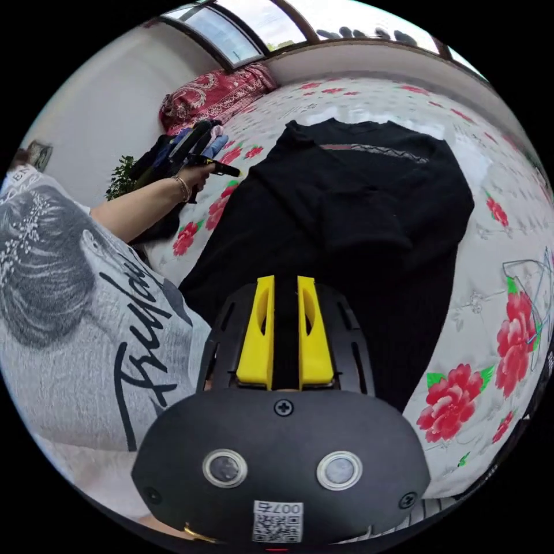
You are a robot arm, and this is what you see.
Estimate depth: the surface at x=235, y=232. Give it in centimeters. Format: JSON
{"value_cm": 30.7}
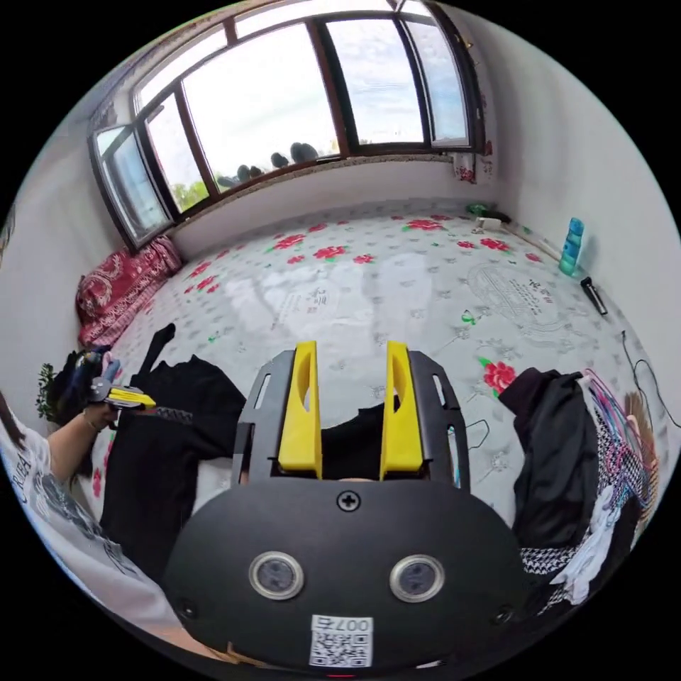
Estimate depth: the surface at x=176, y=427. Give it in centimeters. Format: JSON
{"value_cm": 34.1}
